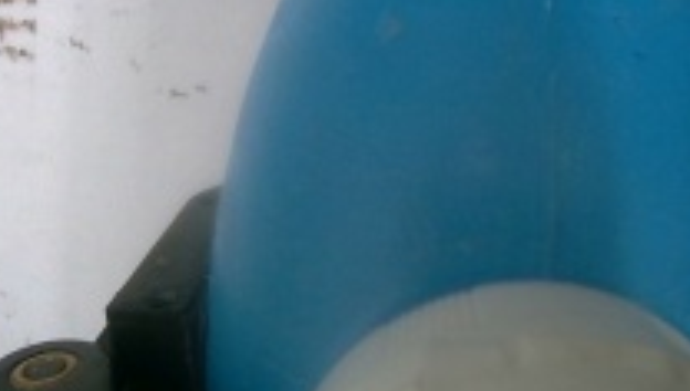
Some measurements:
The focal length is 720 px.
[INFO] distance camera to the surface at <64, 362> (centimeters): 7.5
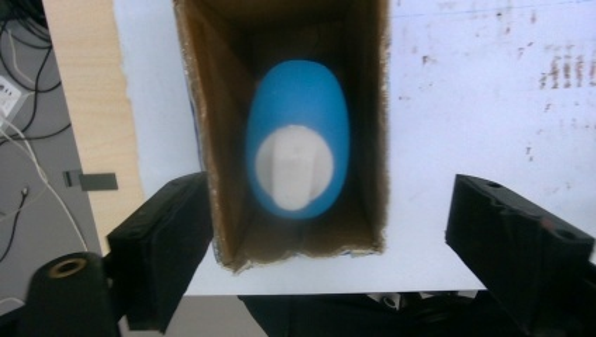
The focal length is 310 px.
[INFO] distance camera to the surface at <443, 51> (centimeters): 29.4
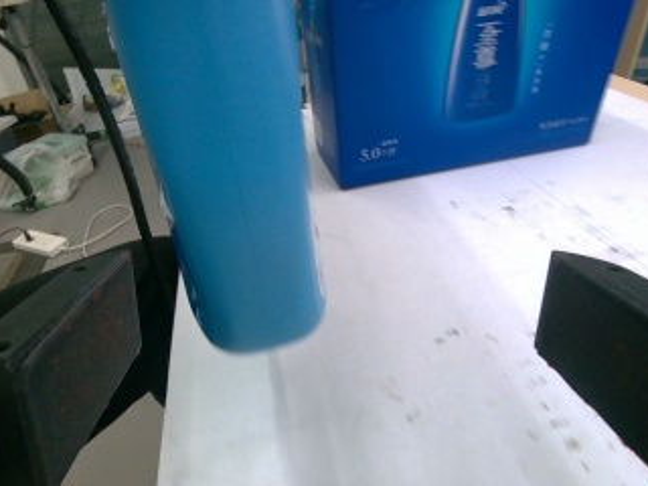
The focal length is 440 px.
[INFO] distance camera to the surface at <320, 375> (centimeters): 23.7
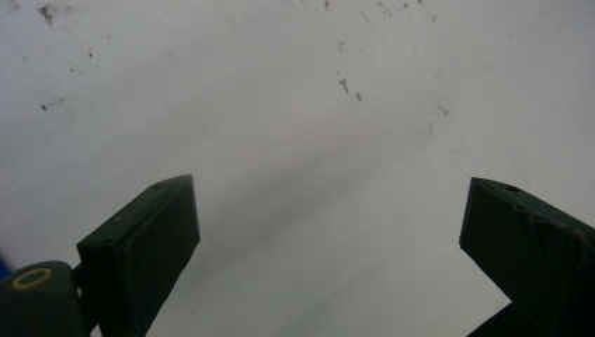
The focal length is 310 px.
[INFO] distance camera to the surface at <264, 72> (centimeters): 15.6
